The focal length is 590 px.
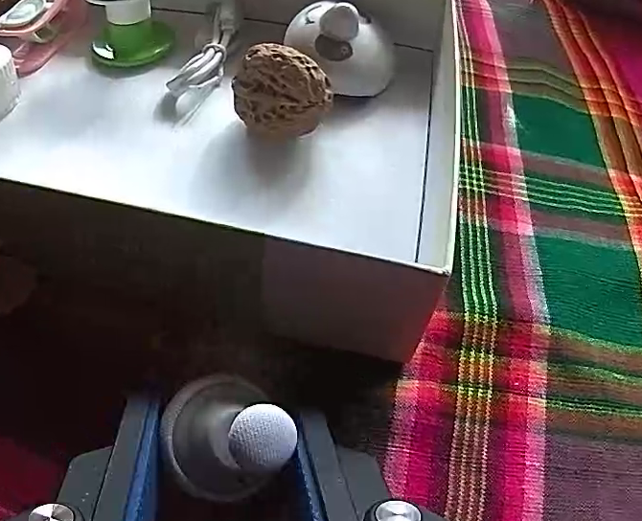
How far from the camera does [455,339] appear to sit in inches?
5.83

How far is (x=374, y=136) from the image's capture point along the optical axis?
0.19 metres

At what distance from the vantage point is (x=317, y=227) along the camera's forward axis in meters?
0.16

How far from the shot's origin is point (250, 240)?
0.379 feet

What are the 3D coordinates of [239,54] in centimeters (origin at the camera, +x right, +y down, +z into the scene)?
(-3.0, -7.9, 21.5)

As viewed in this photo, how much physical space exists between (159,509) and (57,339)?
0.05 metres

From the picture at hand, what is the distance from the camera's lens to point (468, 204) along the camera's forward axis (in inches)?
7.05

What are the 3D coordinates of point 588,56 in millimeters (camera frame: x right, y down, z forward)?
(134, -96, 255)

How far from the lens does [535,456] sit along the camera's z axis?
0.13m

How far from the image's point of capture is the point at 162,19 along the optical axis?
228 mm

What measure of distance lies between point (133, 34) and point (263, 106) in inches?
2.82

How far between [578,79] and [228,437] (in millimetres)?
223

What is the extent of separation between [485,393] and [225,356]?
0.06 metres

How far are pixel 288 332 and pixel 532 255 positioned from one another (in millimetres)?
79

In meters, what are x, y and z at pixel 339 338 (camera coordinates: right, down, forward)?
(0.005, 0.018, 0.137)

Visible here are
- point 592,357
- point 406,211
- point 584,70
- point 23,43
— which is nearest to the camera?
point 592,357

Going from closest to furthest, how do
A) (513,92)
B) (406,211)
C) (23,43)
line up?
1. (406,211)
2. (23,43)
3. (513,92)

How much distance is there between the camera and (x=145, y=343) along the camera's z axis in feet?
0.45

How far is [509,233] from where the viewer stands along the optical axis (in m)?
0.17

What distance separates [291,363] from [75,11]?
174mm

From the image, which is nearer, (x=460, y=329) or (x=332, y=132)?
(x=460, y=329)

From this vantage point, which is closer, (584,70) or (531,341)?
(531,341)

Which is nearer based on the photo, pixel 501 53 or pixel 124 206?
pixel 124 206
